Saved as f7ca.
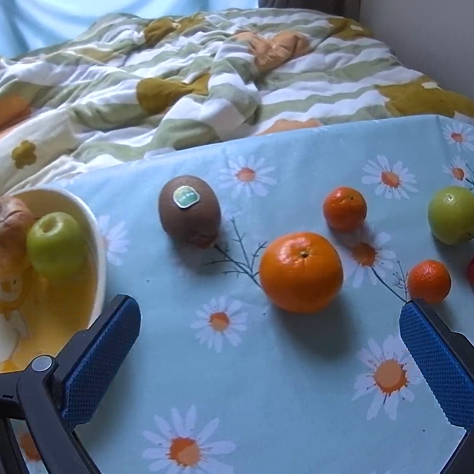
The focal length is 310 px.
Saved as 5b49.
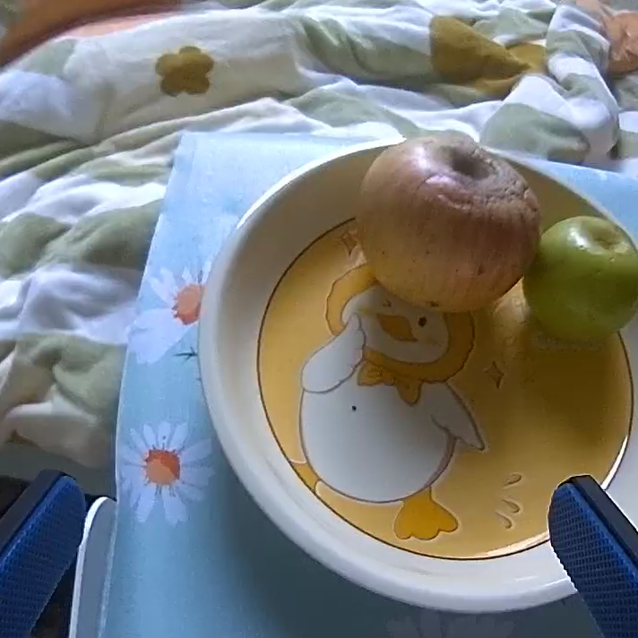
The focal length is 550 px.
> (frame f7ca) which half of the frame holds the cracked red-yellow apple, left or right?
Left.
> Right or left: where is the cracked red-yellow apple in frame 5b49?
Right.
